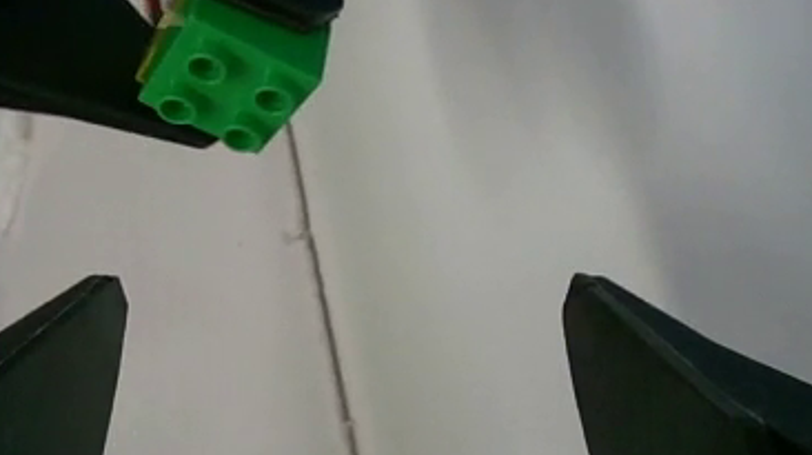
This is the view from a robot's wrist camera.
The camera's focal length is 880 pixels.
- If one sentence says the green brick at <234, 76> is not left of centre and another says the green brick at <234, 76> is not right of centre, which sentence is correct, the second or the first?
- the second
- Because of the green brick at <234, 76>, which side of the frame is the risky lane, left or right?
- left
